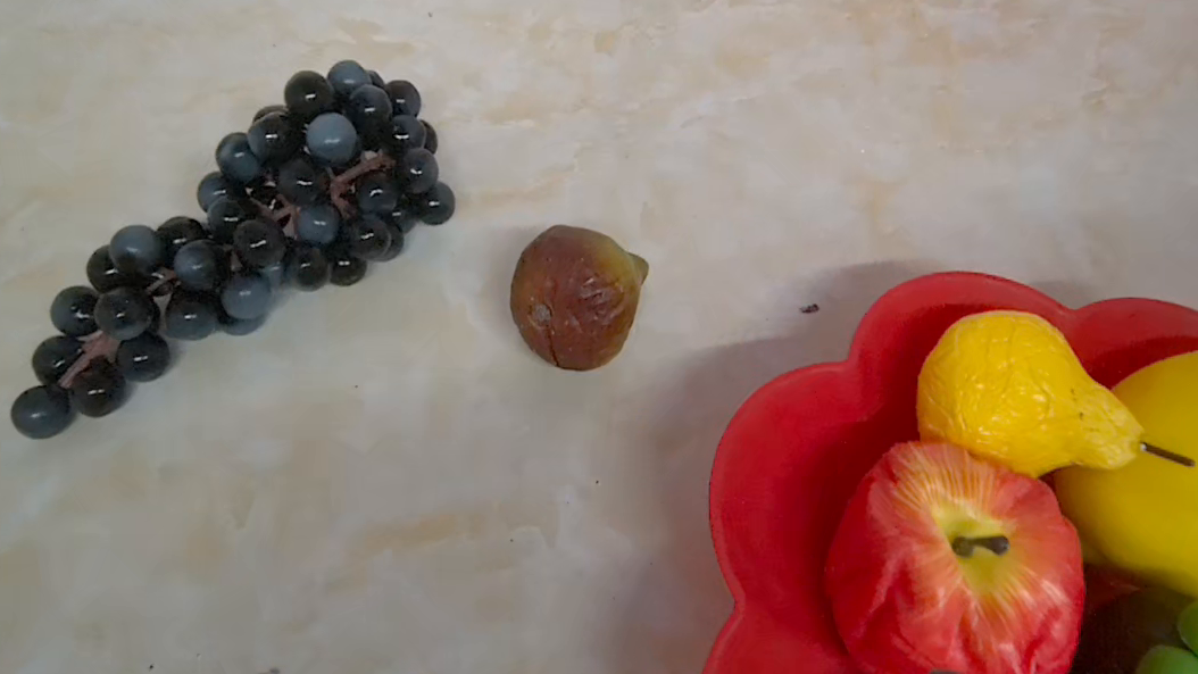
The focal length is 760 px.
Input: If I'm facing the camera, should I look to my left or right of the black grapes at pixel <247, 243> to find the brown fig?
1. right
2. left
Output: 2.
Input: Where should a robot be, left or right of the black grapes at pixel <247, 243>, to pull it away from the side edge of the picture it's nearest?
1. right
2. left
Output: 1.
